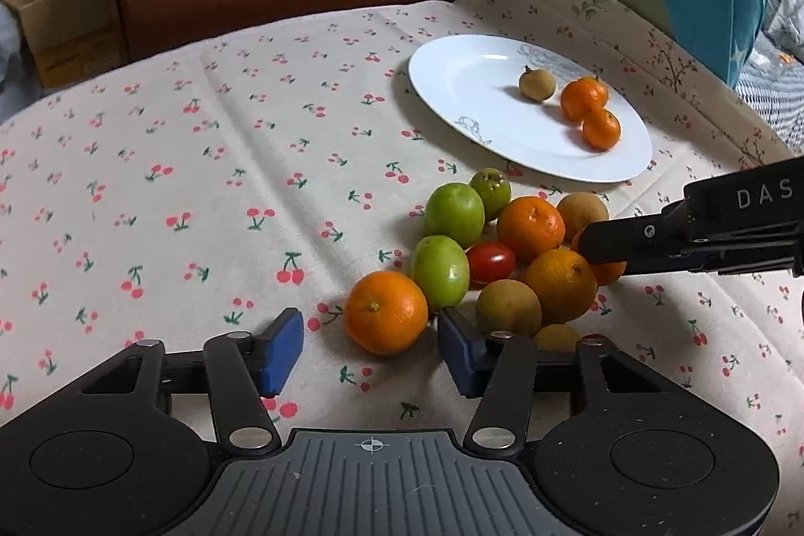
depth reading for the unplated orange @ (386, 310): 0.148 meters
required jaw opening for the unplated orange @ (386, 310): 0.031 meters
the tan kiwi-like fruit @ (537, 84) camera range: 0.296 meters
Euclidean the tan kiwi-like fruit @ (537, 84)–the unplated orange @ (386, 310): 0.237 meters
distance camera to the white plate: 0.318 meters
